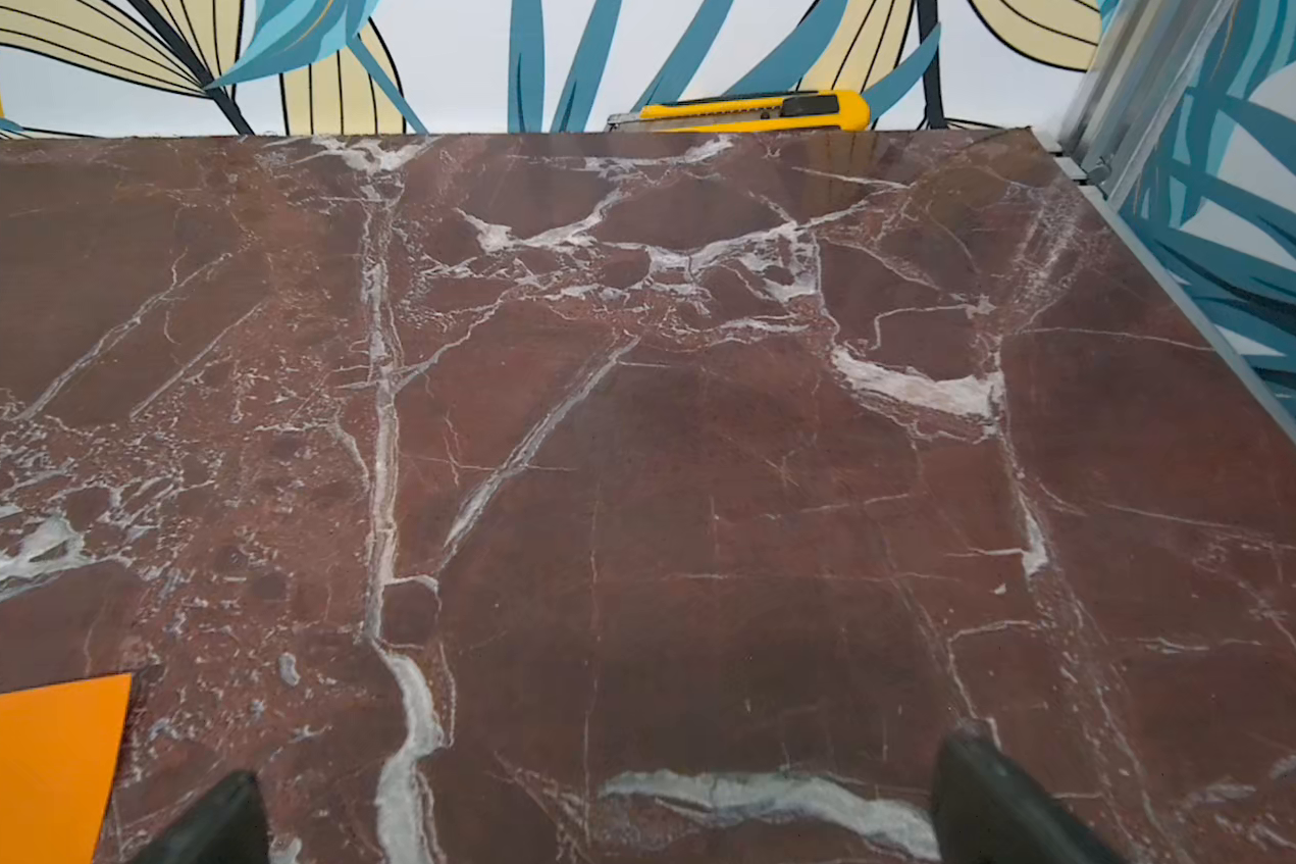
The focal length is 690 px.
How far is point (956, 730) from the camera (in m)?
0.188
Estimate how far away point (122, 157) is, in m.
0.388
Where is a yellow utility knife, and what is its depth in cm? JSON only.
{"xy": [808, 108], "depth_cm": 41.4}
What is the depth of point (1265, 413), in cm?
26.2
